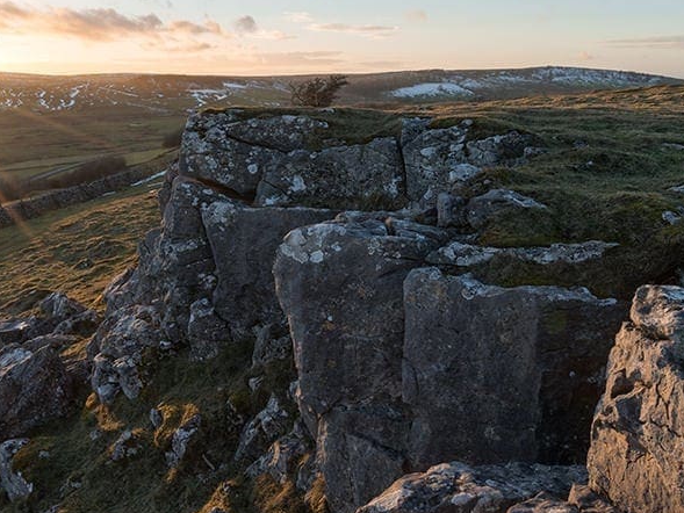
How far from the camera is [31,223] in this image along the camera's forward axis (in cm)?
6147

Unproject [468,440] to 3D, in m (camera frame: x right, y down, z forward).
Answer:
(2.69, 3.91, 13.94)

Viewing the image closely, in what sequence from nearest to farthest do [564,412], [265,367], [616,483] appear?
[616,483], [564,412], [265,367]

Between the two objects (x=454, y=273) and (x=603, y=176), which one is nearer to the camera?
(x=454, y=273)

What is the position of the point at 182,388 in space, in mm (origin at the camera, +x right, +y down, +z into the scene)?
(-5500, 4511, 22336)

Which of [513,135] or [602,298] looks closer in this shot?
[602,298]

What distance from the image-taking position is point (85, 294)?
36.9 m

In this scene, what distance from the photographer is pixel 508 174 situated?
18.7 meters

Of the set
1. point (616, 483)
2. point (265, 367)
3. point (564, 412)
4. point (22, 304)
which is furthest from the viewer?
point (22, 304)

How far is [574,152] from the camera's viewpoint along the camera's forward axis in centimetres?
2238

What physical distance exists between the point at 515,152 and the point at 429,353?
11.5m

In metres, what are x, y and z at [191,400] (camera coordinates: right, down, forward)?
(-5.04, 4.78, 21.57)

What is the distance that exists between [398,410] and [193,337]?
10.2 metres

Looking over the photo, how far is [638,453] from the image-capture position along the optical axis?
1011cm

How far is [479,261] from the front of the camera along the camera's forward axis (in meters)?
14.4

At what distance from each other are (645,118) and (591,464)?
27195mm

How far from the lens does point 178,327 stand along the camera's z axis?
23997 mm

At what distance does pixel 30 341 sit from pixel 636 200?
24639mm

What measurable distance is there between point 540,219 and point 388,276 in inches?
157

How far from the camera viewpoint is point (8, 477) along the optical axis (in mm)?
21332

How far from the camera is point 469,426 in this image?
1391 centimetres

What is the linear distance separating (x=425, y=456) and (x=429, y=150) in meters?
11.9

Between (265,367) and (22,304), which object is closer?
(265,367)
